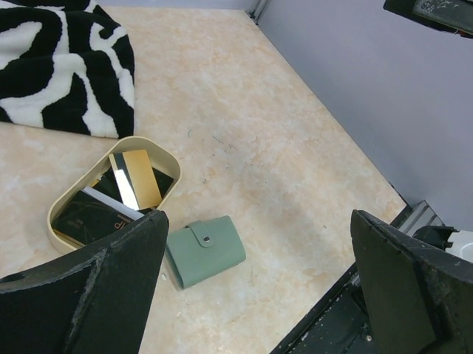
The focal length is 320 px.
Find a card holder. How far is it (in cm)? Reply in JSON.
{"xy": [205, 251], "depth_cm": 44.8}
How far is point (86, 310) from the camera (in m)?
0.080
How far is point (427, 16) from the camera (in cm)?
29.8
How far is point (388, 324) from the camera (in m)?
0.106
